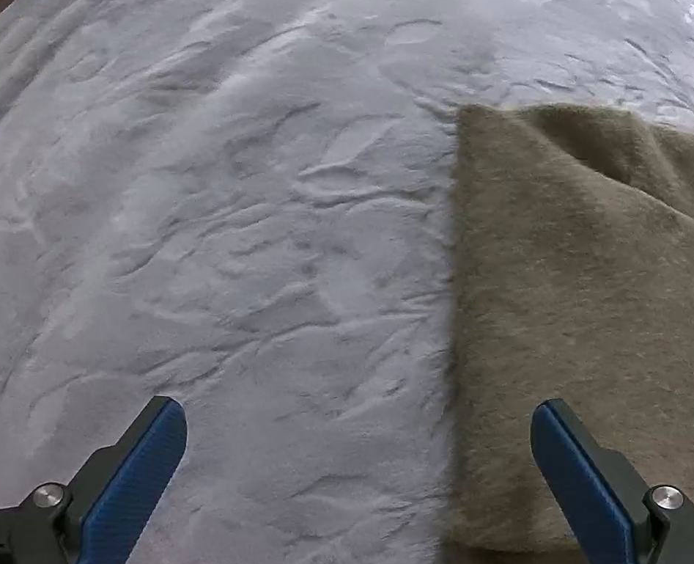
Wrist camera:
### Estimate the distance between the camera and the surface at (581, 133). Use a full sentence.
Seen from the camera, the surface at (581, 133) lies at a depth of 6.7 in.

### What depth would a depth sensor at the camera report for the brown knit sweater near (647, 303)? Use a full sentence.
The brown knit sweater near (647, 303) is at a depth of 5.6 in.

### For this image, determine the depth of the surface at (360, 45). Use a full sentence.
From the viewpoint of this photo, the surface at (360, 45) is 7.8 in away.

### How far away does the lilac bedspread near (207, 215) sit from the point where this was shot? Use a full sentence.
Measured from the camera, the lilac bedspread near (207, 215) is 6.7 in away.

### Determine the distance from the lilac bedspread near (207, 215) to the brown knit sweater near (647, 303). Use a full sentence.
The lilac bedspread near (207, 215) and the brown knit sweater near (647, 303) sit about 6.7 in from each other.

